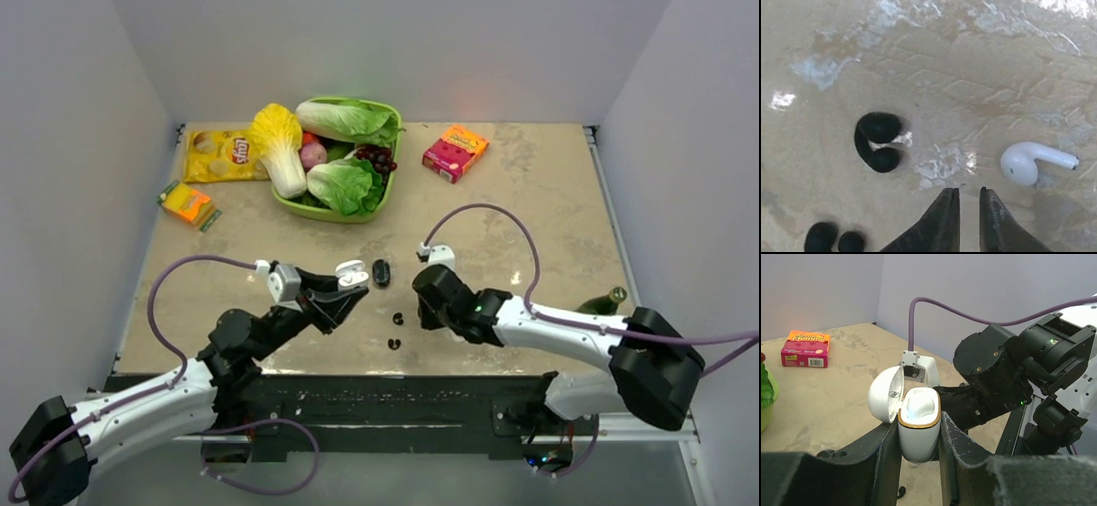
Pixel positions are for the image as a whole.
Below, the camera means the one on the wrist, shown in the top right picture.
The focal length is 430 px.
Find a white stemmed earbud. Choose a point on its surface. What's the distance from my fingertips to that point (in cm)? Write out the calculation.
Where the fingertips would meet: at (969, 198), depth ≈ 14.9 cm
White stemmed earbud: at (1035, 162), depth ≈ 18.4 cm
Forward = object depth - fingertip depth = 18.4 - 14.9 = 3.5 cm
Right of the fingertips ≈ 2.8 cm
Down from the fingertips ≈ -1.1 cm
Distance = √(forward² + right² + down²) = √(3.5² + 2.8² + (-1.1)²) = 4.6 cm
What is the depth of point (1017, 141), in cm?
18.3
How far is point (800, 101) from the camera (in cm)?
19.5
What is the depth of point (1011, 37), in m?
0.176
